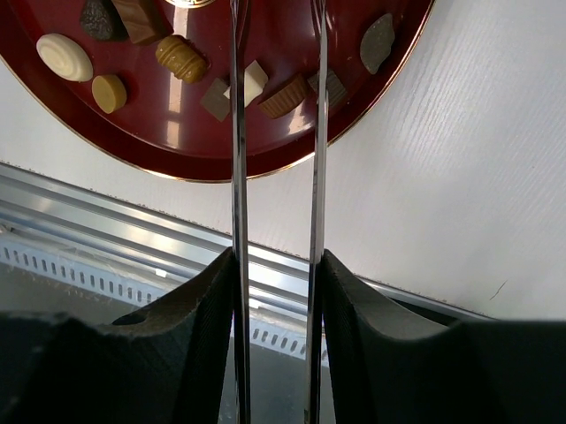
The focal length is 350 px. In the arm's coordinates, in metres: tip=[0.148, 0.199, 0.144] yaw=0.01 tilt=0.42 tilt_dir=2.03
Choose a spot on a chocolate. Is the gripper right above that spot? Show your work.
Chocolate: pixel (101, 22)
Spot straight below the gripper: (314, 154)
Gap right in the image ≈ -0.141 m
Gap up in the image ≈ 0.089 m
Image right, in the arm's axes = (cos(yaw), sin(yaw)) = (cos(0.01), sin(0.01)) = (1.000, 0.010)
Image up, in the arm's axes = (-sin(yaw), cos(yaw)) = (-0.010, 1.000)
Move = gap right × image right + gap up × image up = -0.141 × (1.000, 0.010) + 0.089 × (-0.010, 1.000) = (-0.142, 0.088) m
New position = tip + move = (0.148, 0.199) + (-0.142, 0.088) = (0.006, 0.287) m
Distance to move = √((-0.142)² + 0.088²) = 0.167 m
Lined up (within 0.02 m)? 0.167 ≥ 0.02, so no
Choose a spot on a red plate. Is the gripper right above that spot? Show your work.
Red plate: pixel (162, 132)
Spot straight below the gripper: (314, 154)
Gap right in the image ≈ -0.120 m
Gap up in the image ≈ 0.012 m
Image right, in the arm's axes = (cos(yaw), sin(yaw)) = (cos(0.01), sin(0.01)) = (1.000, 0.010)
Image up, in the arm's axes = (-sin(yaw), cos(yaw)) = (-0.010, 1.000)
Move = gap right × image right + gap up × image up = -0.120 × (1.000, 0.010) + 0.012 × (-0.010, 1.000) = (-0.120, 0.011) m
New position = tip + move = (0.148, 0.199) + (-0.120, 0.011) = (0.028, 0.210) m
Distance to move = √((-0.120)² + 0.011²) = 0.121 m
Lined up (within 0.02 m)? 0.121 ≥ 0.02, so no
